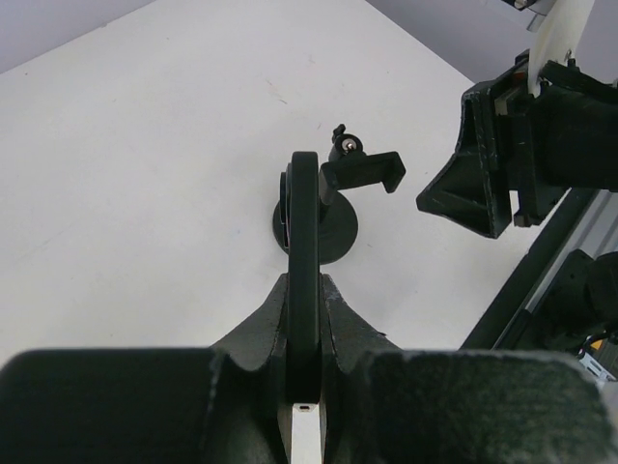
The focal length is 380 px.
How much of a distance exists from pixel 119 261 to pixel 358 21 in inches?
22.22

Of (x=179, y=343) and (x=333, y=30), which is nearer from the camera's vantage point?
(x=179, y=343)

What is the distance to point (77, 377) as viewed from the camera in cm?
3.3

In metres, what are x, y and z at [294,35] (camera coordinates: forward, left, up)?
(0.634, 0.028, 0.341)

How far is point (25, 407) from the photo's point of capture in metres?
0.031

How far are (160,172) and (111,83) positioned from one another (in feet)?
0.553

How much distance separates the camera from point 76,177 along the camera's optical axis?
477 mm

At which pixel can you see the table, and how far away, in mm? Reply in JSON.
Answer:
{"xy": [145, 145], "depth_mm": 510}

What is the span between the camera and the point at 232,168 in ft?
1.692

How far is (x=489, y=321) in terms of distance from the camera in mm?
488

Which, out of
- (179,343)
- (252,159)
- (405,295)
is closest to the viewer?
(179,343)

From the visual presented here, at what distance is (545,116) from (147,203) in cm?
43.2

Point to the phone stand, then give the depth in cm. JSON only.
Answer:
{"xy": [364, 171], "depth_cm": 33.1}

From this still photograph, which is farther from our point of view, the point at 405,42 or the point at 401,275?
the point at 405,42

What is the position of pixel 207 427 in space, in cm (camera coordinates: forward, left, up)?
(3.5, 1.0, -1.7)

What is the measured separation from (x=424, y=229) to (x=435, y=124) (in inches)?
7.57

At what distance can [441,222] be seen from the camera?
1.749 ft

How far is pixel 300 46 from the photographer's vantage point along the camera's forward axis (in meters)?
0.625

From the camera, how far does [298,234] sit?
0.365 feet
